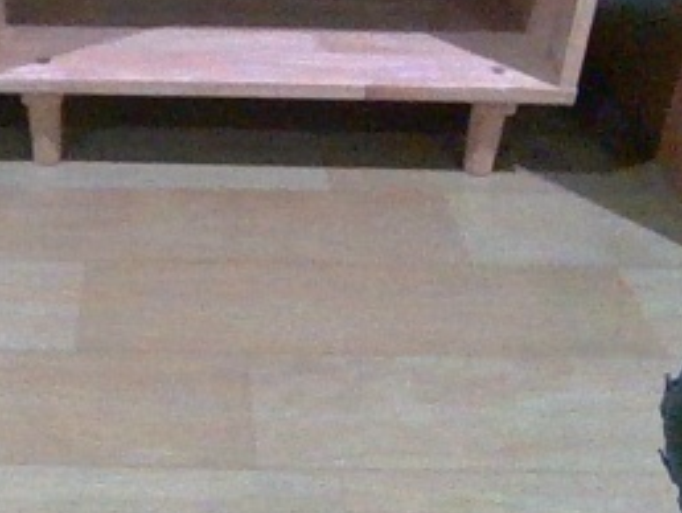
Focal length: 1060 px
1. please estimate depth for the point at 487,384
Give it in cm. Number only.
90.9
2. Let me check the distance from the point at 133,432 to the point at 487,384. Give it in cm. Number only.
29.4
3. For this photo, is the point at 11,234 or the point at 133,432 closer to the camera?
point at 133,432
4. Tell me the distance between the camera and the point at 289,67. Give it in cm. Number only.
106.0
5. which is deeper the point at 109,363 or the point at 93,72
point at 93,72
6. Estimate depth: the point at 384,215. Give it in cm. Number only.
107.5
